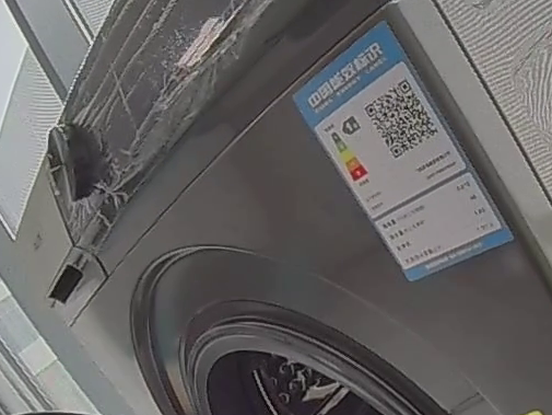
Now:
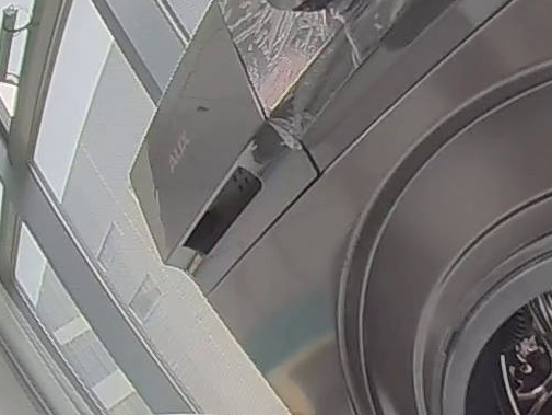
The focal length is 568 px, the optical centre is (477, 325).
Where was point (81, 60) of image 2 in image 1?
[0, 58]
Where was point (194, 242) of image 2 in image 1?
[55, 294]
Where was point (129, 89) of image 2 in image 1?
[41, 89]
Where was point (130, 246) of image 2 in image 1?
hidden
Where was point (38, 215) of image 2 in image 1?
out of view
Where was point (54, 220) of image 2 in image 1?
out of view
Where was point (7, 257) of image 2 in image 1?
out of view
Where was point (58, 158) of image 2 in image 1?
out of view
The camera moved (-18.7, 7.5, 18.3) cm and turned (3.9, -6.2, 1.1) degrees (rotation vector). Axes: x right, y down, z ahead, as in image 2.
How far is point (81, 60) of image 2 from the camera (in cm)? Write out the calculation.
Match in image 1: (0, 58)
Lens distortion: too large to triangulate
Depth ≈ 163.0 cm
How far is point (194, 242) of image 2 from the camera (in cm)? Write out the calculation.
Match in image 1: (55, 294)
Lens distortion: too large to triangulate
Depth ≈ 38.5 cm
